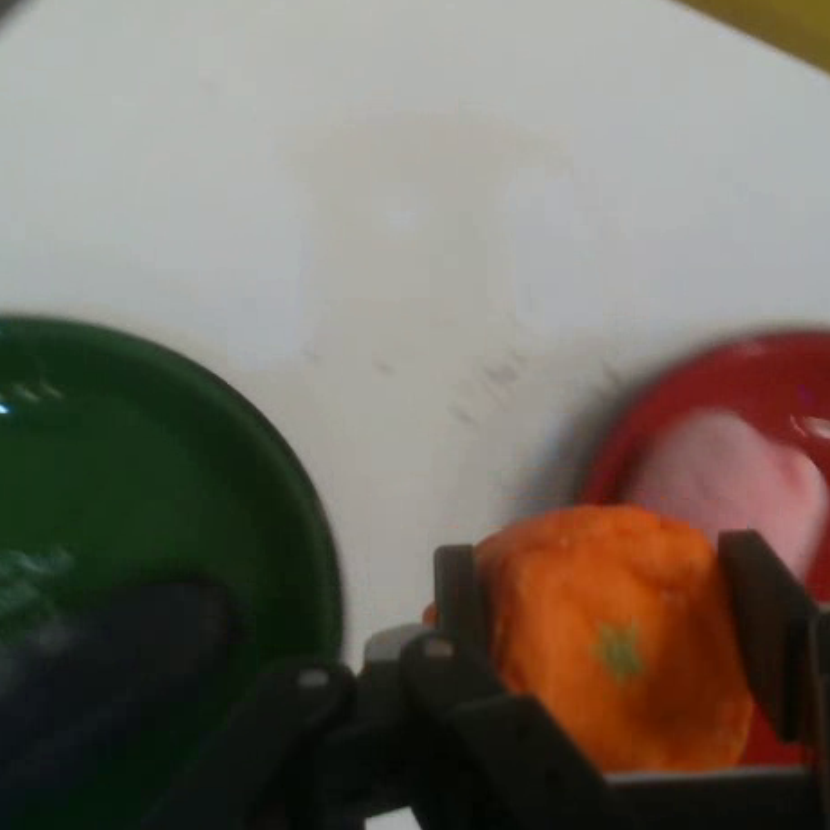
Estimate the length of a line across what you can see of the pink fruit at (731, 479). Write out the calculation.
Actual span: about 6.2 cm
Opposite edges: (654, 443), (825, 524)
Apparent span = sqrt((825 - 654)^2 + (524 - 443)^2) = 189 px
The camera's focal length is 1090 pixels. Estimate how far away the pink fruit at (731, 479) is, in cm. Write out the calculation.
Depth = focal length * actual span / apparent span = 1090 * 6.2 / 189 = 35.8 cm
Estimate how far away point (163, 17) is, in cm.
49.1
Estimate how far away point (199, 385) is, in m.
0.379
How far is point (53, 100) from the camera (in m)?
0.459
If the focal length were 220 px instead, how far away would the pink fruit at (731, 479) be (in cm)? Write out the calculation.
Depth = focal length * actual span / apparent span = 220 * 6.2 / 189 = 7.2 cm
